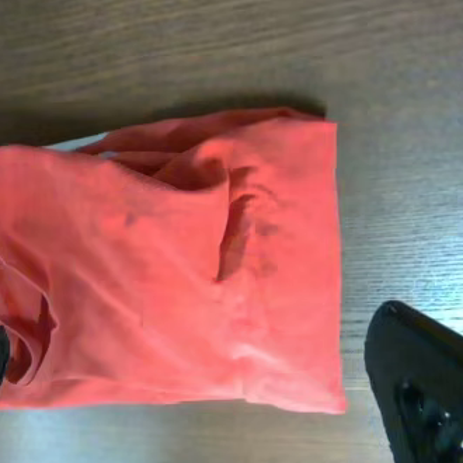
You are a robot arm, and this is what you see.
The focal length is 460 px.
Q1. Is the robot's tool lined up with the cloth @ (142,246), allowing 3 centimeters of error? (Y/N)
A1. N

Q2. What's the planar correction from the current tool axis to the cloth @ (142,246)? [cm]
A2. 2.1 centimeters left, 3.4 centimeters down

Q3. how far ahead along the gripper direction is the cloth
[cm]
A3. 12.5 centimeters

